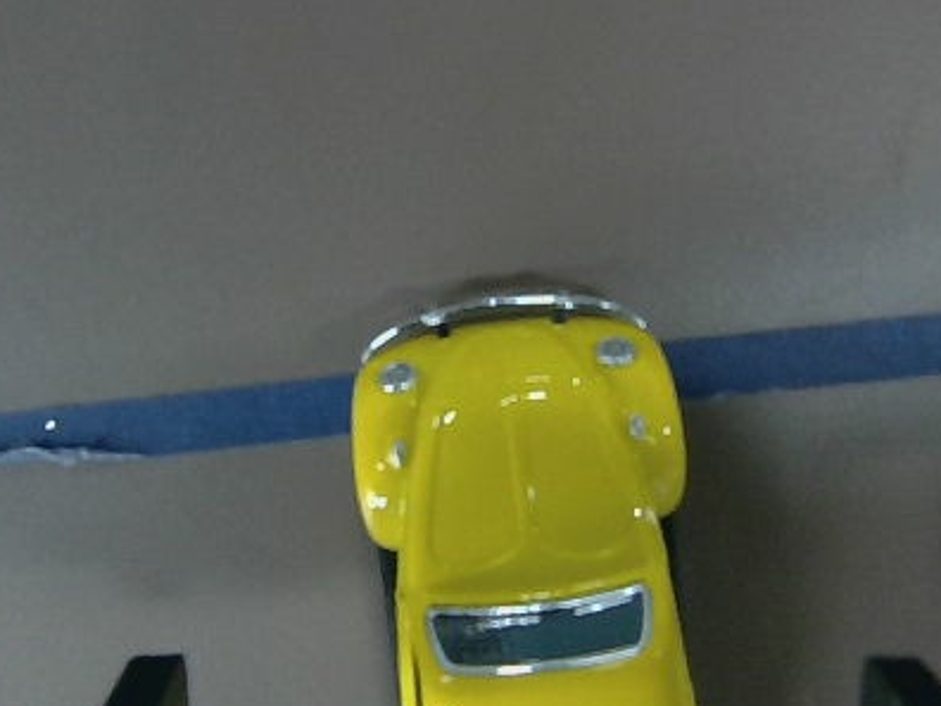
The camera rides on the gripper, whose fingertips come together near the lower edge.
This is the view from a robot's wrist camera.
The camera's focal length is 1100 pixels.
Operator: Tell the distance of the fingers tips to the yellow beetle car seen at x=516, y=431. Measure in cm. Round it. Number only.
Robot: 4
